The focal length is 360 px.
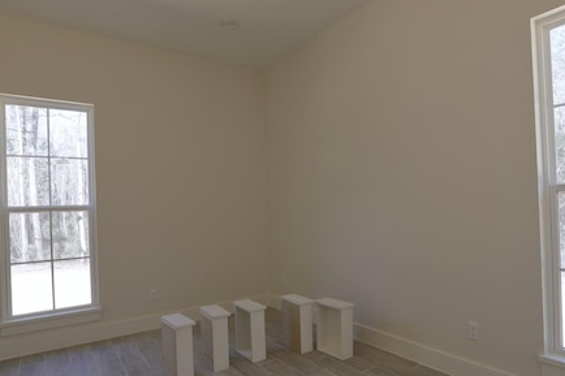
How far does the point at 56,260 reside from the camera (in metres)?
3.54

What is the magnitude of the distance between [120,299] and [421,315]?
9.58 ft

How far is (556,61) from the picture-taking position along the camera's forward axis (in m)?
2.19

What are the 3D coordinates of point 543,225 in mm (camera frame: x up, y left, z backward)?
(-232, -1593, -2148)

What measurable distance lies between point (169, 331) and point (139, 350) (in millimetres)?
914

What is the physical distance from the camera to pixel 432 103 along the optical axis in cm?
275

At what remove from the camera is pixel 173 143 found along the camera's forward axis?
419 cm

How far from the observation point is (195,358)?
3090 millimetres

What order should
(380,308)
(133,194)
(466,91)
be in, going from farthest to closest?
(133,194), (380,308), (466,91)

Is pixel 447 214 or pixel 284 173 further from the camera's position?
pixel 284 173

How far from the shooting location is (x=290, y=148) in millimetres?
4325

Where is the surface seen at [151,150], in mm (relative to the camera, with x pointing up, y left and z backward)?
(400, 1412, -4051)

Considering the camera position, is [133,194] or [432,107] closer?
[432,107]

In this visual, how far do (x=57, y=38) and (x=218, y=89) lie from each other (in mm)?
1636

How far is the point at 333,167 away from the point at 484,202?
61.3 inches

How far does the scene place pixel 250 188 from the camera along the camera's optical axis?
4698 mm

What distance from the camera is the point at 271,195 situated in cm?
471

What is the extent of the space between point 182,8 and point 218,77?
1215mm

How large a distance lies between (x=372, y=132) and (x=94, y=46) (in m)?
2.89

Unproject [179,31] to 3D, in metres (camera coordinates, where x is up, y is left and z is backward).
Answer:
(1.55, 1.03, -3.78)

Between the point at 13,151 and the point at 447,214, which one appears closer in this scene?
the point at 447,214

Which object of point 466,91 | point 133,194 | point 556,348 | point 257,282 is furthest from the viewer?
point 257,282

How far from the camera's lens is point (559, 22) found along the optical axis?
2169mm
